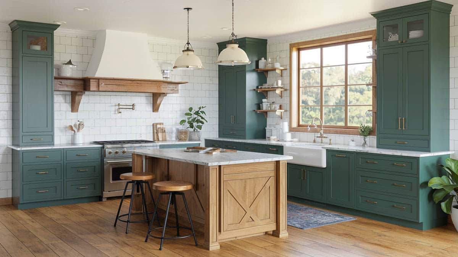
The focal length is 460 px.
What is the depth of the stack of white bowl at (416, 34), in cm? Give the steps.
Endpoints: (408, 35), (423, 33)
Physical span ≈ 18.3 cm
Span in the image = √((423 - 408)² + (35 - 33)²) = 15 px
Depth = focal length × physical span / span in the image = 460 × 18.3 / 15 = 561.2 cm
